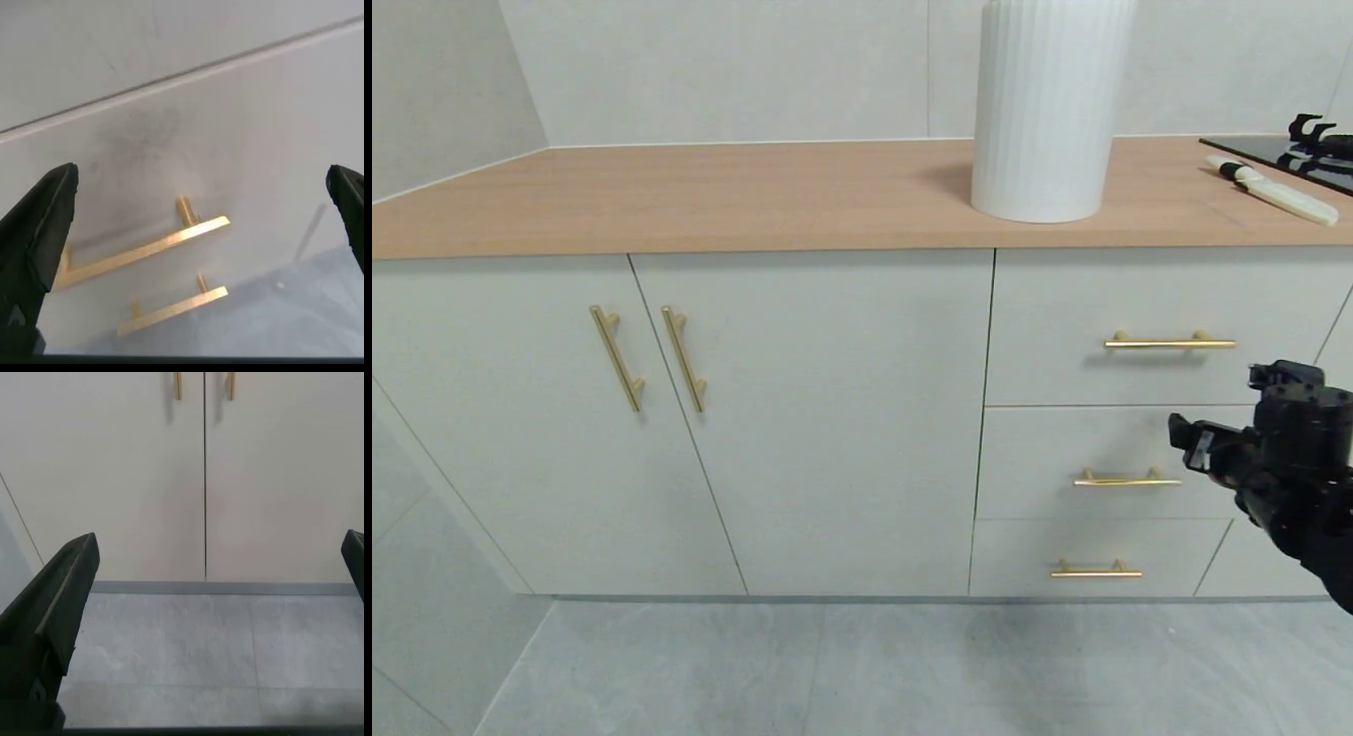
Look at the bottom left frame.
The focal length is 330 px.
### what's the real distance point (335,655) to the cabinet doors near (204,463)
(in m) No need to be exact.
0.61

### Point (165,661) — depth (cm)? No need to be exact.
87

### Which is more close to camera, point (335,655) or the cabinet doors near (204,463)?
cabinet doors near (204,463)

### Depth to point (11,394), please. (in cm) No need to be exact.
58

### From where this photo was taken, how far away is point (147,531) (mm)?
785

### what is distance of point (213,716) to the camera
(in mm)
758

